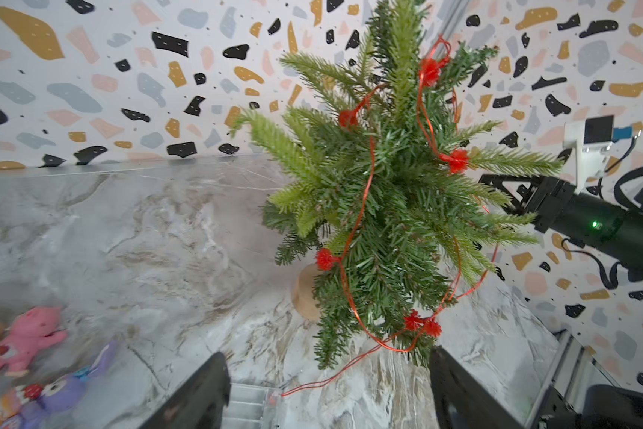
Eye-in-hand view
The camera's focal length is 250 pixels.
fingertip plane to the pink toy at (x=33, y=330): 129 mm
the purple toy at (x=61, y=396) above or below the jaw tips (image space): below
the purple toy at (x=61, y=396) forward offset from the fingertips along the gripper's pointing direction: 86 mm
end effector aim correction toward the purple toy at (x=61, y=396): left 265 mm, down 167 mm
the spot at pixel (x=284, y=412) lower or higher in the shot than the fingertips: lower
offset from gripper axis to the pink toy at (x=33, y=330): left 318 mm, down 132 mm
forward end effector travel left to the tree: 163 mm
